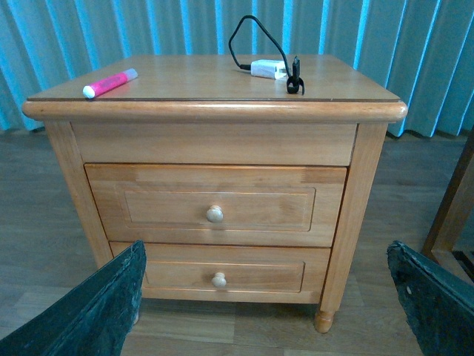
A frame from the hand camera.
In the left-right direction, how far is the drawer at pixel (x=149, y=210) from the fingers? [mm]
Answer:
151 millimetres to the left
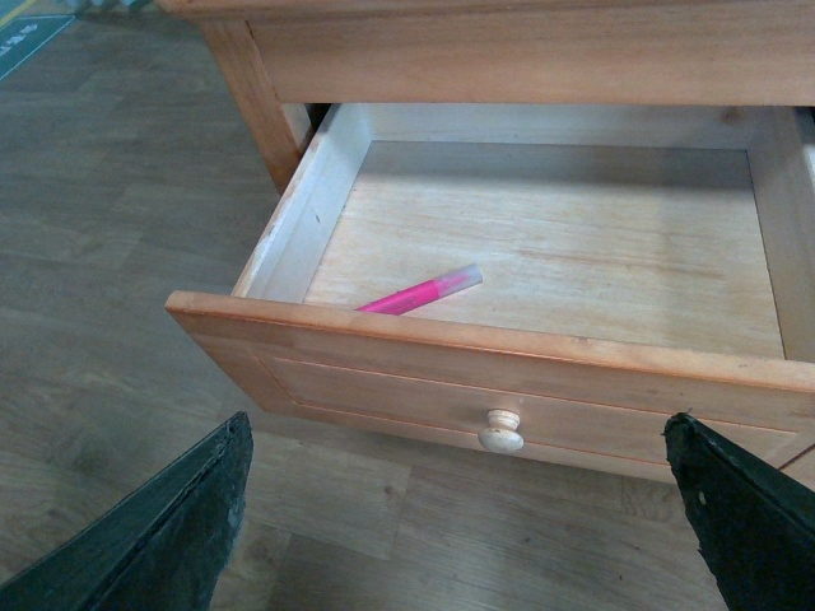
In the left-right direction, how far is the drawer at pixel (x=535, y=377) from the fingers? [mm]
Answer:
52 millimetres to the right
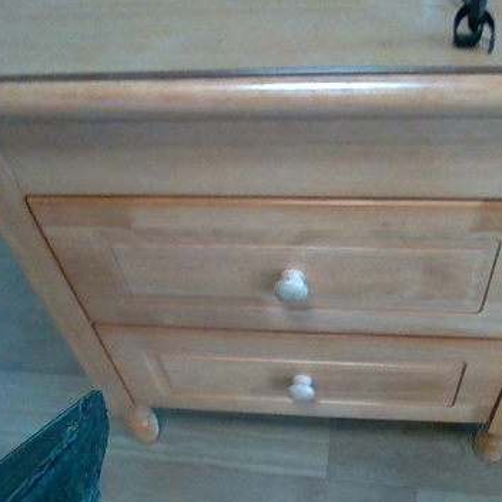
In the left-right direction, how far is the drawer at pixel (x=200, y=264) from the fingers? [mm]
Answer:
75 millimetres to the left
